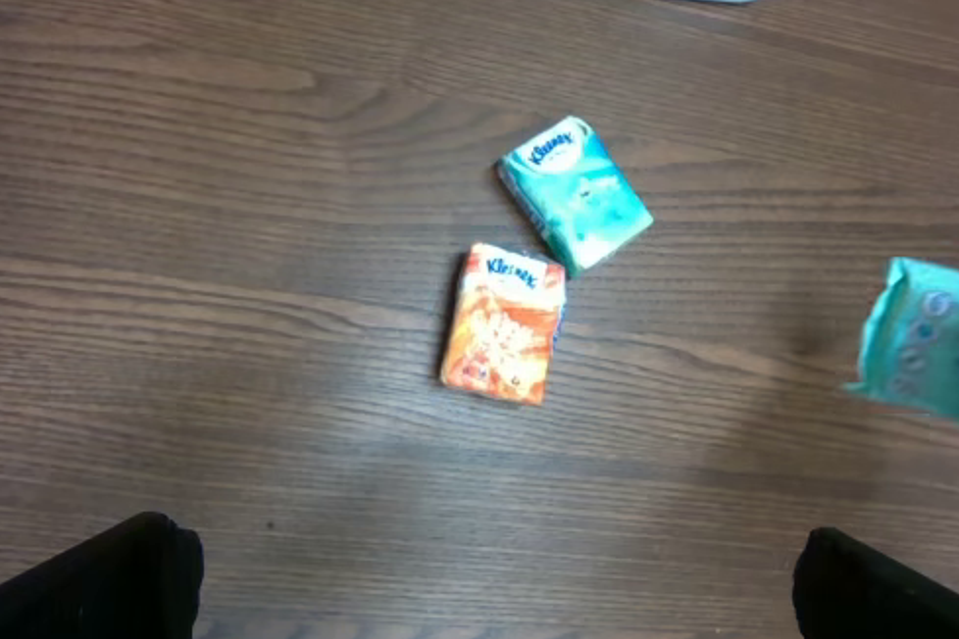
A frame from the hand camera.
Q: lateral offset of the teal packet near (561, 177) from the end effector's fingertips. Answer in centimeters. 3.6 centimeters right.
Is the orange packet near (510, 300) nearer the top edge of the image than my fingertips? Yes.
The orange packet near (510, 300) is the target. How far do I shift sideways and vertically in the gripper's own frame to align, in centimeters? 0.9 centimeters right, 5.5 centimeters down.
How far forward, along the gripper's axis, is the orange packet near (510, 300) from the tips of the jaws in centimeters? About 22.2 centimeters.
